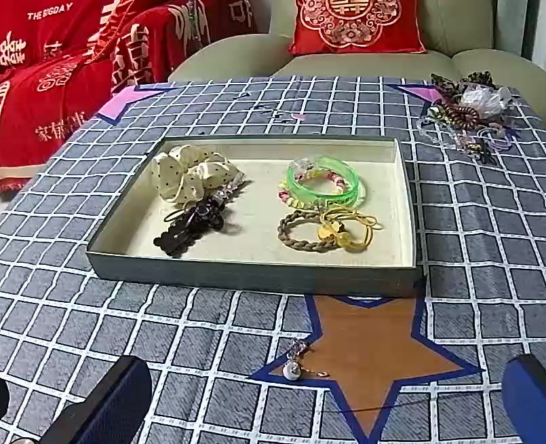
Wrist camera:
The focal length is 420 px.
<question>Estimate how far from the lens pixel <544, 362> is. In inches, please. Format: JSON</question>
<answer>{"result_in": 10.1}</answer>
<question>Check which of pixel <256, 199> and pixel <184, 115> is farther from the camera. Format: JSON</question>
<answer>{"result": "pixel <184, 115>"}</answer>
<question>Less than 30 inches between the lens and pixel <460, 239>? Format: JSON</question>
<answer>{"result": true}</answer>
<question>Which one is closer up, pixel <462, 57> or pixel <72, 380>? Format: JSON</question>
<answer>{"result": "pixel <72, 380>"}</answer>
